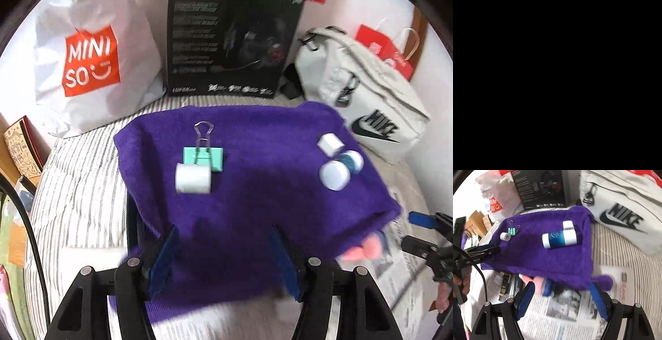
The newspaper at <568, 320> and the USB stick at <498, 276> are 0.190 m apart.
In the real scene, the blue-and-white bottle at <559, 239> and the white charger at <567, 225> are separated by 0.056 m, point to point.
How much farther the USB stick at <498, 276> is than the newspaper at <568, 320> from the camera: 0.056 m.
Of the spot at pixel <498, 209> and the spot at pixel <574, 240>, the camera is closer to the spot at pixel <574, 240>.
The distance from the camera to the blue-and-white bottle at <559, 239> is 0.191 m.
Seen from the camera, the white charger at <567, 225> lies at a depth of 0.218 m.
